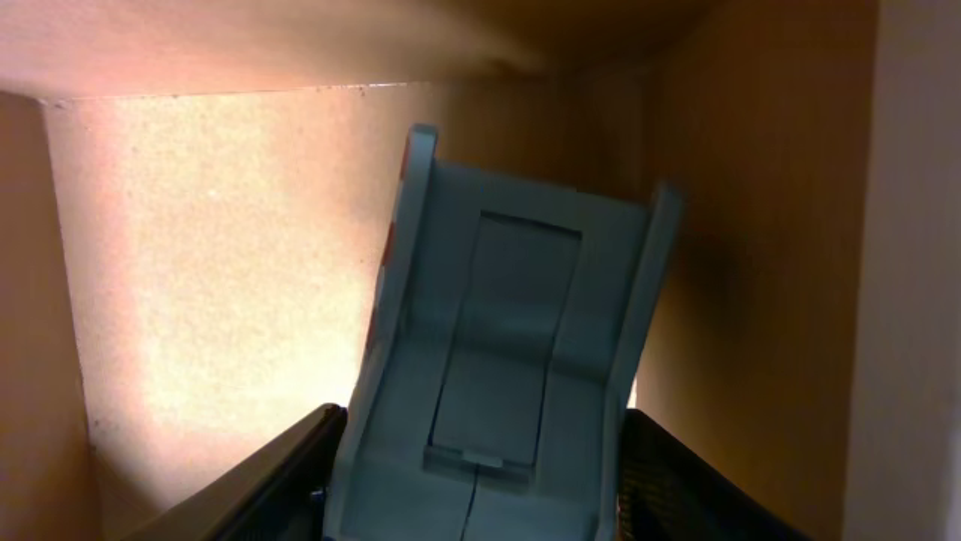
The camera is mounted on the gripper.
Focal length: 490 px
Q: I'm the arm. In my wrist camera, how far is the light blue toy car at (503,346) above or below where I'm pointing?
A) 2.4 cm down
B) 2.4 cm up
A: B)
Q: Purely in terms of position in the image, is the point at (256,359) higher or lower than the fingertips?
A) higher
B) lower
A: A)
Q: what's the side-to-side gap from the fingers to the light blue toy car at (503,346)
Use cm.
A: 0.5 cm right
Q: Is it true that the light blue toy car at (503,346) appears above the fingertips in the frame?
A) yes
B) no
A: A)
